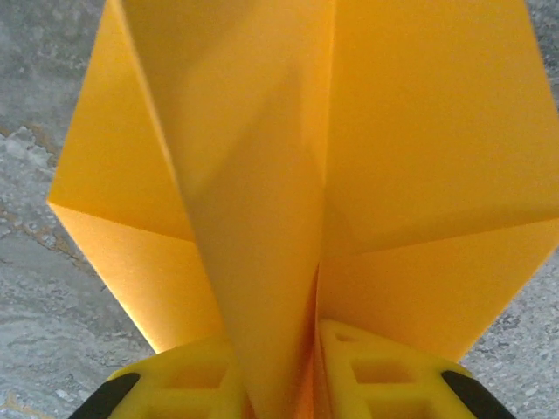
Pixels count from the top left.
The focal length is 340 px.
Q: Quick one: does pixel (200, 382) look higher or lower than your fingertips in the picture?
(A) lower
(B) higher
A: (A) lower
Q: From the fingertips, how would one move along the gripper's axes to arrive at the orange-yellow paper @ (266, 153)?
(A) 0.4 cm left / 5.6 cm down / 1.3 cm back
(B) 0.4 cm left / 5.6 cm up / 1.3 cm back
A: (B) 0.4 cm left / 5.6 cm up / 1.3 cm back
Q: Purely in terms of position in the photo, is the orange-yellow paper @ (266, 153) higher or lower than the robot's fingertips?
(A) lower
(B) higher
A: (B) higher
